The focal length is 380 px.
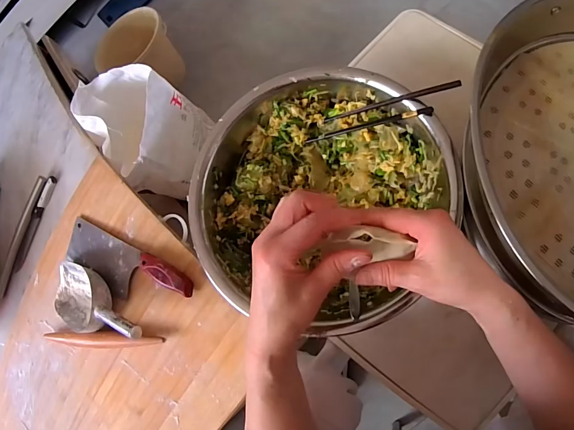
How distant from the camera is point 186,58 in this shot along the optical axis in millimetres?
1228

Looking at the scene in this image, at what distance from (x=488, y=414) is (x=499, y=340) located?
0.235 meters

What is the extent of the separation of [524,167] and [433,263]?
14.8 cm

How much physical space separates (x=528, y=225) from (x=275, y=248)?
23.9 cm

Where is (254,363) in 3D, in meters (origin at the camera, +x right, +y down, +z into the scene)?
(-0.031, 0.128, 0.311)

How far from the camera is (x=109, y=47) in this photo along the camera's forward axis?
111.8 cm

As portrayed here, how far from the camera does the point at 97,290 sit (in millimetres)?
537

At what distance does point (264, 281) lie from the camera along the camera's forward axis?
0.295 m

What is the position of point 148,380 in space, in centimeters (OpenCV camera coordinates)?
(-22.7, 26.2, 53.9)

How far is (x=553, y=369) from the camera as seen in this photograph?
24.5 cm

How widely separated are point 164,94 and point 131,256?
31.8 cm

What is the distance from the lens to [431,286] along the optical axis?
0.291 m

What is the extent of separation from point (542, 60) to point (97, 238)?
71.5 centimetres

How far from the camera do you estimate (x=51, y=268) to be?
64.7cm

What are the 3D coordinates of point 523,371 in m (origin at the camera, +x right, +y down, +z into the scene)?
(0.201, 0.144, 0.268)

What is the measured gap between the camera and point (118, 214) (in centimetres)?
61.9

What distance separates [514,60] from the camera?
1.101ft

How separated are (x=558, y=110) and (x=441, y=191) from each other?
0.567 feet
